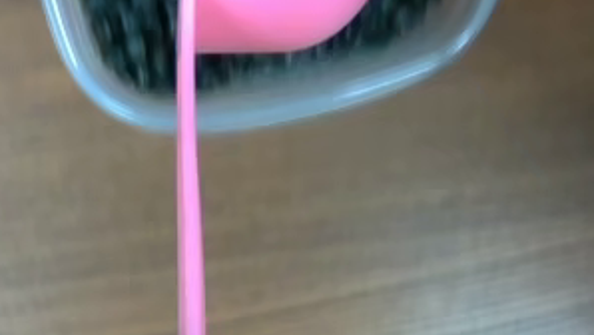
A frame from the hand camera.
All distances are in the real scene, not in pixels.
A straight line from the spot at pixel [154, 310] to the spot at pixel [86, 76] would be 13.9 centimeters long.
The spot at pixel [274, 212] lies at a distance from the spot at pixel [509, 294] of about 13.0 centimeters.
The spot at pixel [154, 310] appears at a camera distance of 31.0 centimeters.
